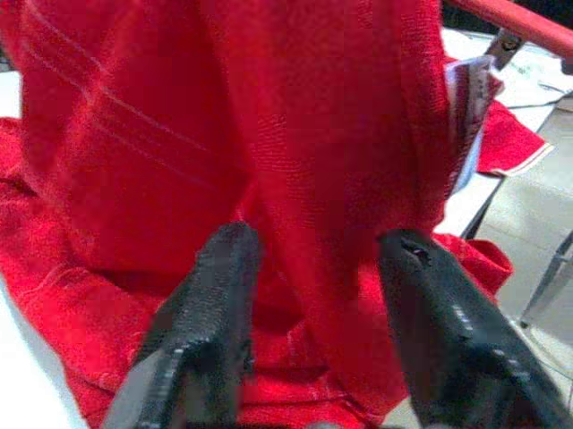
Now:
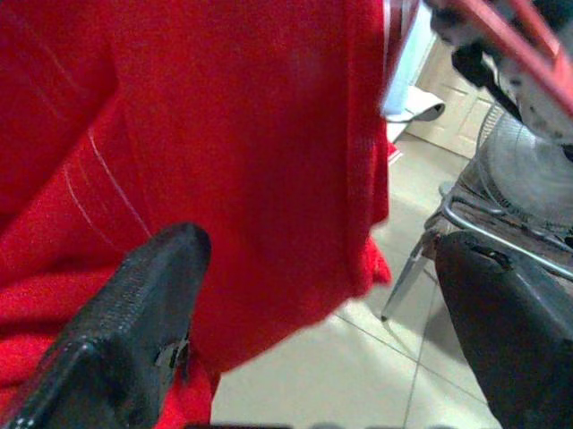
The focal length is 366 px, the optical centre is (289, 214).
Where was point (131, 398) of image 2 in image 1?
on the gripper
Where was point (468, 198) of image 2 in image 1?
out of view
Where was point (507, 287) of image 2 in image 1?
on the gripper
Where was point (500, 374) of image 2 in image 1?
on the gripper
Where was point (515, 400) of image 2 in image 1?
on the gripper
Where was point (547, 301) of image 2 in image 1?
on the gripper
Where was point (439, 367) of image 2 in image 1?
out of view
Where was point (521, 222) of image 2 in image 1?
out of view
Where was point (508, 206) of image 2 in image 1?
out of view
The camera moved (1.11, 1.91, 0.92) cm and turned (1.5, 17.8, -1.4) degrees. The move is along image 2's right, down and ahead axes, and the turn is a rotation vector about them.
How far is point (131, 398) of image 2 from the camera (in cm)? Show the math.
Match in image 1: it moves with the camera, so can't triangulate
Depth ≈ 6.2 cm
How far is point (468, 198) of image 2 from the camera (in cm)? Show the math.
Match in image 1: out of view, so can't triangulate
Depth ≈ 92.1 cm
